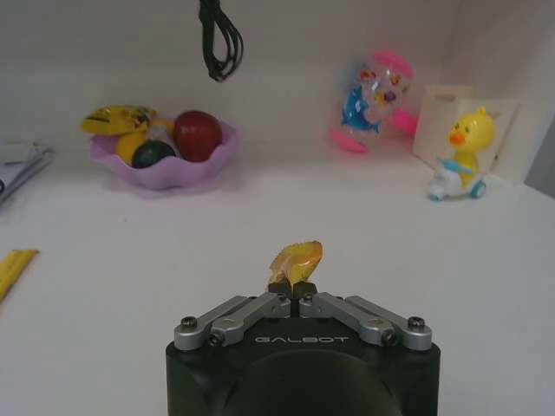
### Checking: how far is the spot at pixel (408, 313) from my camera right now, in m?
I'd say 0.297 m.

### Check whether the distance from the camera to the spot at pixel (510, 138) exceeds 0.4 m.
yes

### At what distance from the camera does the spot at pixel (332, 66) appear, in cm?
I'd say 61.8 cm.

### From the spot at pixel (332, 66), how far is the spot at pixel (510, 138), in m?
They're about 0.318 m apart.

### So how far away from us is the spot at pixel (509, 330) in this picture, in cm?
That's 28.4 cm.

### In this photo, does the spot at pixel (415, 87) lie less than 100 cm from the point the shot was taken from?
yes

